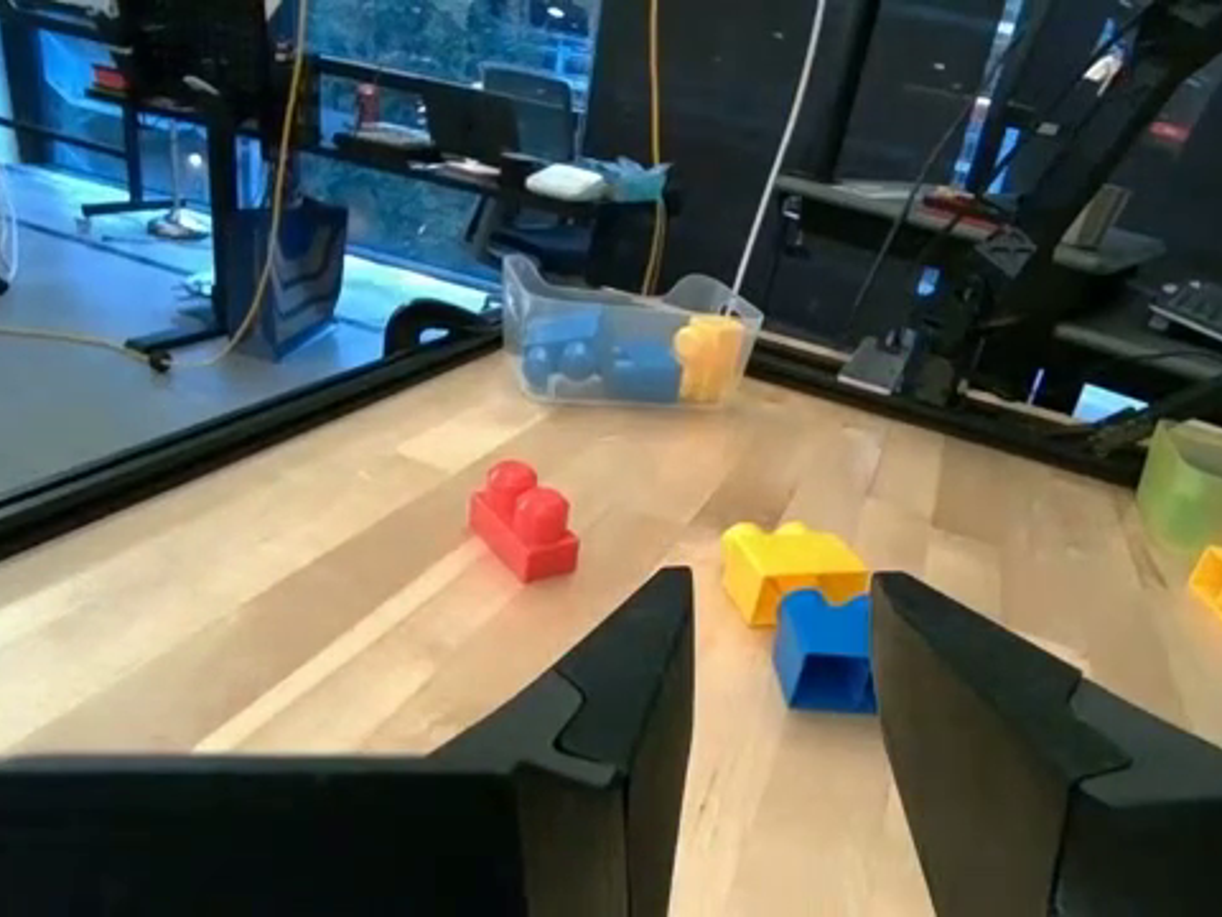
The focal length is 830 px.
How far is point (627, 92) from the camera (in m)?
3.126
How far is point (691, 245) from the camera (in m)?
3.171
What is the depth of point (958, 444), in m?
0.720
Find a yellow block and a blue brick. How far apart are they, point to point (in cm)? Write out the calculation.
Yellow block: at (800, 559), depth: about 42.1 cm
Blue brick: at (823, 635), depth: about 36.7 cm
Gap in the image plane: about 2.8 cm
Depth gap = 42.1 - 36.7 = 5.4 cm
Distance = sqrt(gap in the image plane^2 + depth gap^2) = sqrt(2.8^2 + 5.4^2) = 6.1 cm
